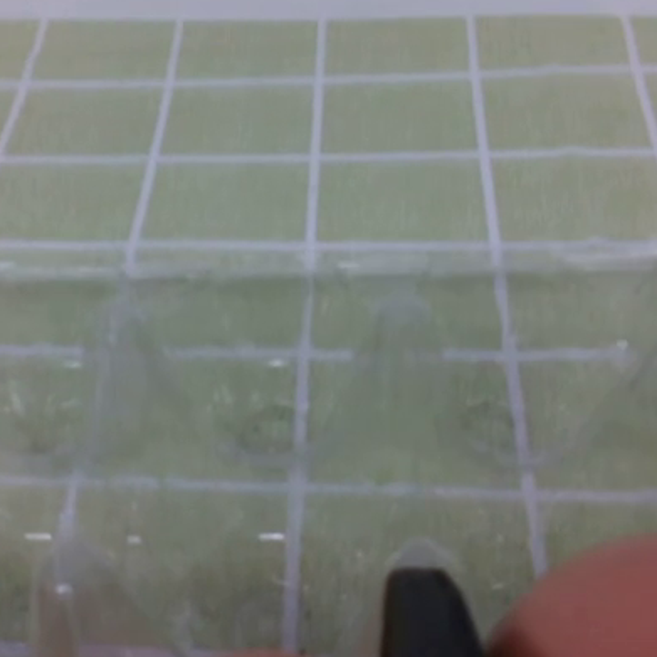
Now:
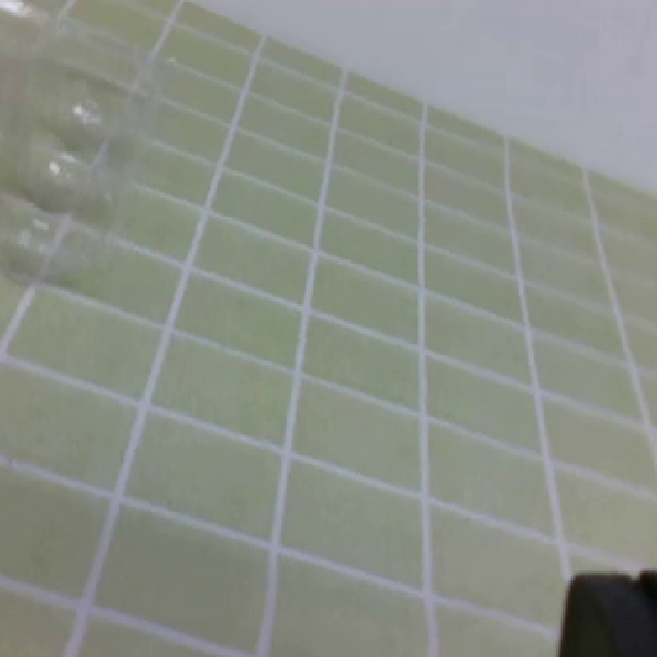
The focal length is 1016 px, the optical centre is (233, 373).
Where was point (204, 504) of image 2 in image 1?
out of view
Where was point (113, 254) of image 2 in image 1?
out of view
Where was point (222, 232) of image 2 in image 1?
out of view
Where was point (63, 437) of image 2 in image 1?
out of view
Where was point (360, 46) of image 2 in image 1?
out of view
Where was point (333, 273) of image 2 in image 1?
out of view
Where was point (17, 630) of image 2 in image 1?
out of view
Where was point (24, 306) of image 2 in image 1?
out of view
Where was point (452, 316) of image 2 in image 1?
out of view
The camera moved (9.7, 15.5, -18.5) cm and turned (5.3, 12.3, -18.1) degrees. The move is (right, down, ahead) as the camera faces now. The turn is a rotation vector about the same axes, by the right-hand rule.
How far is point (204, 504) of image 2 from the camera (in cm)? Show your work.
In image 1: out of view, so can't triangulate
Depth by eye: about 30.8 cm
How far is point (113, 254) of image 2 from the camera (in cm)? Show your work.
In image 1: out of view, so can't triangulate
Depth by eye: about 38.0 cm
